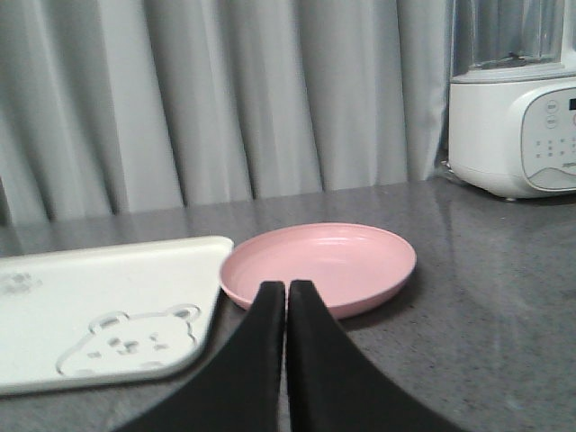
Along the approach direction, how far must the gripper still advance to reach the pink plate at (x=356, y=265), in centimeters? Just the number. 32
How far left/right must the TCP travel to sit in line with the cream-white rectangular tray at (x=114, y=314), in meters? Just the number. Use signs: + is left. 0.17
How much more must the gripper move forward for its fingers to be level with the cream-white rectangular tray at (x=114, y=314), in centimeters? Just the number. 27
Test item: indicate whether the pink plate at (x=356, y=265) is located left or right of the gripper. right
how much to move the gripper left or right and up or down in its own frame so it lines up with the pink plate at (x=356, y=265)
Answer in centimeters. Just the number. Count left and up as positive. [-8, -16]
